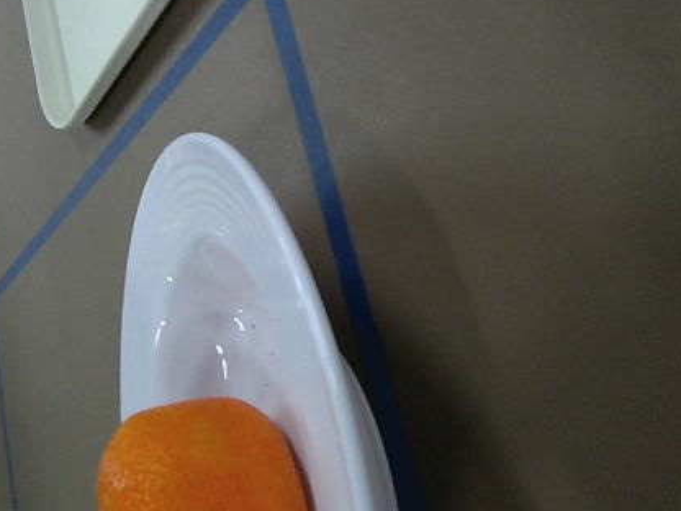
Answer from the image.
So which is further, point 280,454 or point 66,346? Reply in plain English.
Answer:
In this photo, of point 280,454 and point 66,346, the more distant one is point 66,346.
I want to know how far point 536,156 is from the camera. Reply in plain English.
Answer:
The camera is separated from point 536,156 by 18.0 cm.
What's the distance to point 15,498 from the camera position? Reply in plain English.
Answer:
Point 15,498 has a depth from the camera of 51.8 cm.
What is the depth value of point 290,356? Reply in plain English.
Answer:
Point 290,356 has a depth from the camera of 17.9 cm.
Which one is less deep in the scene, point 211,346 or point 660,411? Reply in plain English.
Answer:
Of point 211,346 and point 660,411, the one in front from the camera's view is point 660,411.
Point 536,156 is how far from point 290,356? Reply in plain English.
Answer:
Between point 290,356 and point 536,156, the distance is 7.4 cm.
